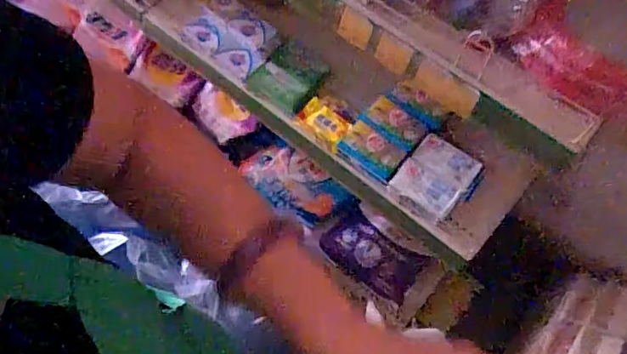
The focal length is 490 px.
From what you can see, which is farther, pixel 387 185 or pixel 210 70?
pixel 210 70

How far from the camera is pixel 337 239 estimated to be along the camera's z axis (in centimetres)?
121.4

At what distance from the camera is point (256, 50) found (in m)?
1.058

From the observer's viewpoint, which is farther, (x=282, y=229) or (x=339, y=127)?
(x=282, y=229)

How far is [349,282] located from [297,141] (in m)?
0.371

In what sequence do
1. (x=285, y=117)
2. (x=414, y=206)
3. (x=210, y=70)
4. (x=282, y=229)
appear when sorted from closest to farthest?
(x=414, y=206)
(x=285, y=117)
(x=210, y=70)
(x=282, y=229)

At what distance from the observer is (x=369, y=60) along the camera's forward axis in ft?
3.008

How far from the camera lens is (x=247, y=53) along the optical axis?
3.535 feet

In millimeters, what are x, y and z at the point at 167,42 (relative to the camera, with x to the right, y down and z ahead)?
(-356, -327, 1208)

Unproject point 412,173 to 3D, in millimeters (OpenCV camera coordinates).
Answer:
(184, -7, 920)

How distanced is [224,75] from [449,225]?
1.965ft

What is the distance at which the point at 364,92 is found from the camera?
966mm

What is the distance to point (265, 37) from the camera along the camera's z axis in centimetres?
101.9

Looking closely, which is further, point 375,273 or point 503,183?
point 375,273

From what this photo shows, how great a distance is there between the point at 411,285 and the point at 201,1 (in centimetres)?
84.1

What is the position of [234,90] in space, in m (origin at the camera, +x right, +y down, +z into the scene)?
(-0.182, -0.200, 1.148)

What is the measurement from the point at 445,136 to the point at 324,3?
0.333 metres

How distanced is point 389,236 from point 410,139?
0.309m

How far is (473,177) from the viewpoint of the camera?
2.979 feet

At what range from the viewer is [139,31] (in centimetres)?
121.4

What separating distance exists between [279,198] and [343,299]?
0.994 feet

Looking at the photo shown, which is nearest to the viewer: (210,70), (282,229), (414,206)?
(414,206)

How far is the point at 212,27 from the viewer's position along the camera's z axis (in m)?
1.102
